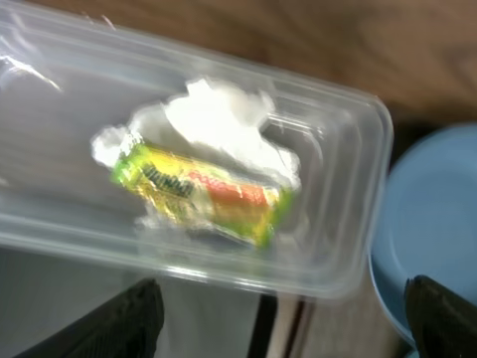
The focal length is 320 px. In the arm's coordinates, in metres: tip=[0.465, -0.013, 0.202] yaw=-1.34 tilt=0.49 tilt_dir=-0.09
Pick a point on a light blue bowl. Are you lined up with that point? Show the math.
Light blue bowl: pixel (476, 230)
Going straight down, the gripper lands at: (245, 221)
Offset right in the image ≈ 0.239 m
Offset up in the image ≈ -0.014 m
Image right, in the arm's axes = (cos(yaw), sin(yaw)) = (cos(-1.34), sin(-1.34)) = (0.229, -0.973)
Image up, in the arm's axes = (-sin(yaw), cos(yaw)) = (0.973, 0.229)
Move = offset right × image right + offset up × image up = 0.239 × (0.229, -0.973) + (-0.014) × (0.973, 0.229) = (0.041, -0.236) m
New position = tip + move = (0.465, -0.013) + (0.041, -0.236) = (0.506, -0.249) m
Length of the move = √(0.041² + (-0.236)²) = 0.240 m
Lined up (within 0.02 m)? 0.240 ≥ 0.02, so no
